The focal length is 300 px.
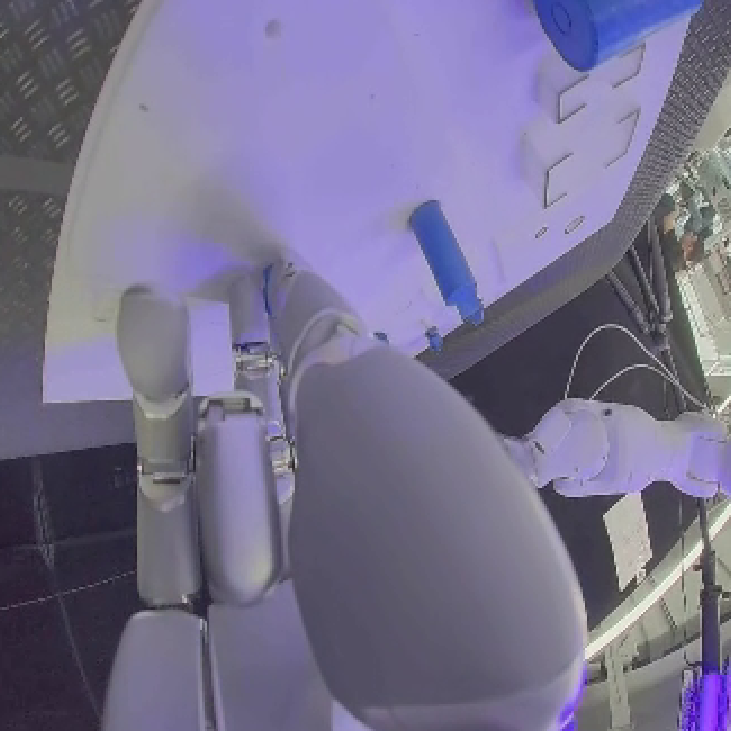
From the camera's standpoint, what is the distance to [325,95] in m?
0.07

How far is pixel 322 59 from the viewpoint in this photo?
65 millimetres

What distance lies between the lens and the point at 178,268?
0.340ft

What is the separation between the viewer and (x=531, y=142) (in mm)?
125

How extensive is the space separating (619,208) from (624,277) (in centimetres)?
52.5

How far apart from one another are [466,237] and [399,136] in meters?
0.10

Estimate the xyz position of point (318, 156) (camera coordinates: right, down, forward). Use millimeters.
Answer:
(-16, -57, 94)

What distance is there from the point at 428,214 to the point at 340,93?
0.07 meters

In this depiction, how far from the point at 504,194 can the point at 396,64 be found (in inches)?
4.62

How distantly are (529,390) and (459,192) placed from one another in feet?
2.40

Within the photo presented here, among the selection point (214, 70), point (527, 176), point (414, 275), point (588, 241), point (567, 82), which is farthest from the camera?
point (588, 241)

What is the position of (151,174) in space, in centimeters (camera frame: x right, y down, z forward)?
(-6.0, -4.4, 6.7)

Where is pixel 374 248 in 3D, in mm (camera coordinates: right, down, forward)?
(5, -51, 160)

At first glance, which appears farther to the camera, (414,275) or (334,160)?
(414,275)

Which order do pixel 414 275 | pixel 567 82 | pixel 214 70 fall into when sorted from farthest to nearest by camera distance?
pixel 414 275 → pixel 567 82 → pixel 214 70

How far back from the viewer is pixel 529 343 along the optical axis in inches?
29.50

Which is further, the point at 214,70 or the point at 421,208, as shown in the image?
the point at 421,208

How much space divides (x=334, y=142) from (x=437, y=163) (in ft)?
0.18

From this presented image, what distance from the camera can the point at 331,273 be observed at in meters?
0.16

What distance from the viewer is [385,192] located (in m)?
0.12

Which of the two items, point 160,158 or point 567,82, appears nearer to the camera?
point 160,158

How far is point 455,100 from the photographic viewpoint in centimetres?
9.6

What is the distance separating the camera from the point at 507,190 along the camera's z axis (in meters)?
0.16
